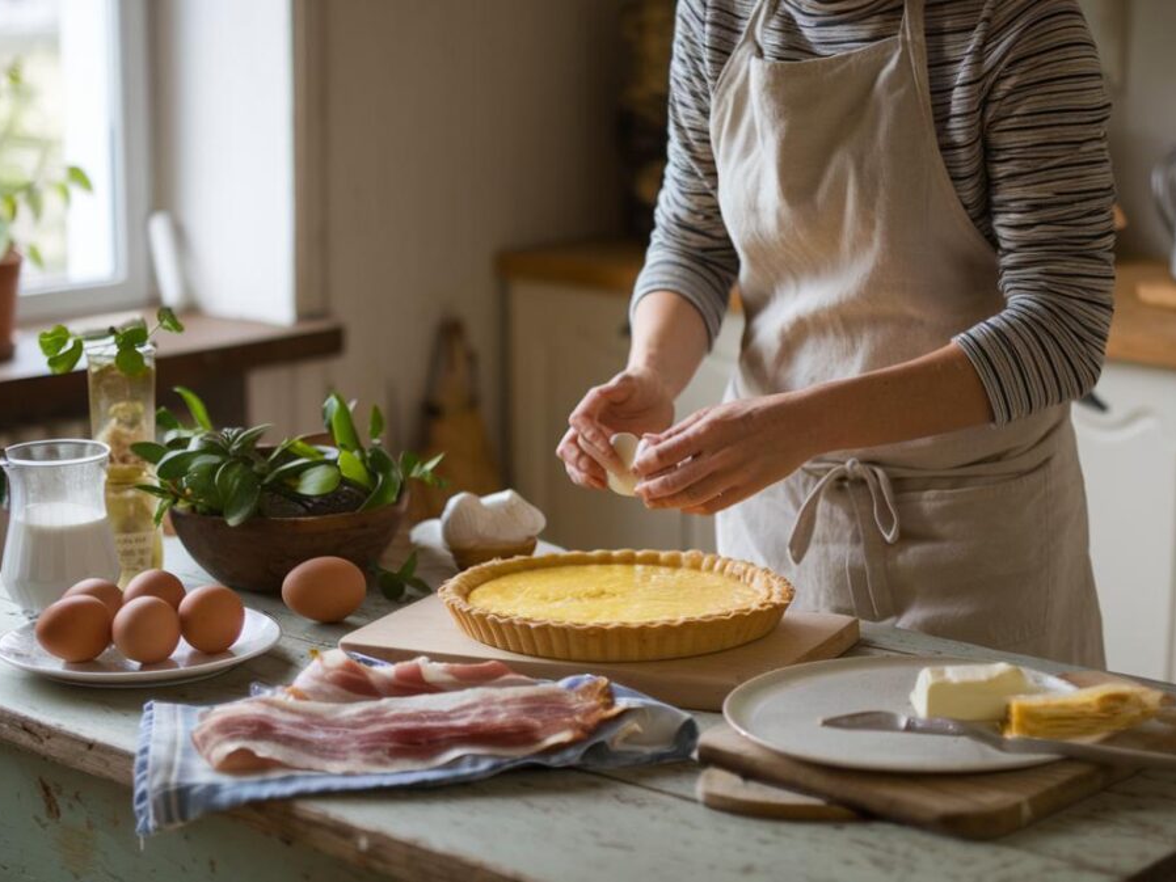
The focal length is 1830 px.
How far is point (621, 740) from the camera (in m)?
1.183
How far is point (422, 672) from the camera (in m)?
1.278
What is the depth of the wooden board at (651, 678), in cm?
137.2
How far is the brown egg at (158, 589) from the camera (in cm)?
141.9
